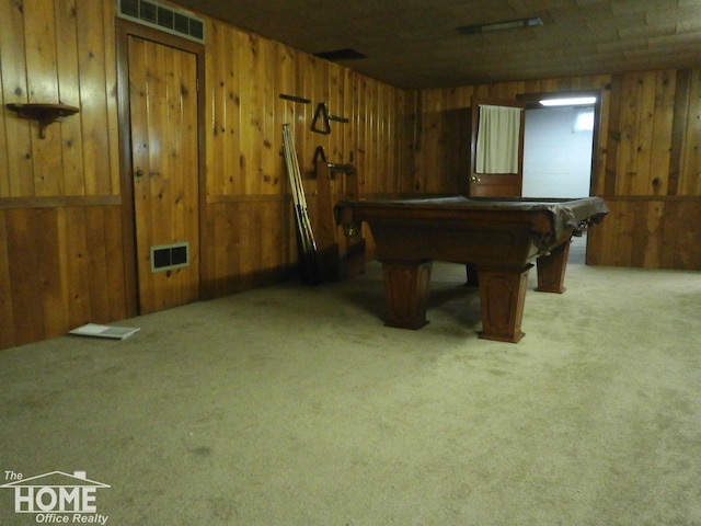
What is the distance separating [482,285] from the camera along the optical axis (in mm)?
3277

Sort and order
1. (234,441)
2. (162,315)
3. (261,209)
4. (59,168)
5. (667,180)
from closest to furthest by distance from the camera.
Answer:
(234,441), (59,168), (162,315), (261,209), (667,180)

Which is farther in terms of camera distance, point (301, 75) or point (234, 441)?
point (301, 75)

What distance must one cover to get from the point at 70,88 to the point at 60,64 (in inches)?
5.5

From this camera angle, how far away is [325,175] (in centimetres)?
543

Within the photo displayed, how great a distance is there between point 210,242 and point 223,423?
2.54 m

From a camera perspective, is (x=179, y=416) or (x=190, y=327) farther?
(x=190, y=327)

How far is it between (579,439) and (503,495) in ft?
1.75

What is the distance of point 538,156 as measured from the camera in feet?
35.0

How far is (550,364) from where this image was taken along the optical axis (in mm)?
2840

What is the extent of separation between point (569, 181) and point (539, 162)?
678 millimetres

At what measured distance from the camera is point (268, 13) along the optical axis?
4.19 m

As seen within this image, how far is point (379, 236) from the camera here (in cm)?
354

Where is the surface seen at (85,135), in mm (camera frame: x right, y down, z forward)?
(-1663, -802, 3367)

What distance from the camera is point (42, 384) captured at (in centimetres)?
250

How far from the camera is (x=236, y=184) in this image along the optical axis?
4645mm

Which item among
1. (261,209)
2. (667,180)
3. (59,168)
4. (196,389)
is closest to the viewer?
(196,389)

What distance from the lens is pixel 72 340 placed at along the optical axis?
10.6 feet

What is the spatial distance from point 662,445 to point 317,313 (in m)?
2.43

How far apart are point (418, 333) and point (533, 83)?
15.1ft

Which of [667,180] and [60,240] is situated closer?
[60,240]

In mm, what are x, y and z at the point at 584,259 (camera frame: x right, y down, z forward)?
(3048, -50, 6980)

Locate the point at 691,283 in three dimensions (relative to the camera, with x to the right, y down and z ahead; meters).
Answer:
(3.33, 0.20, 5.23)
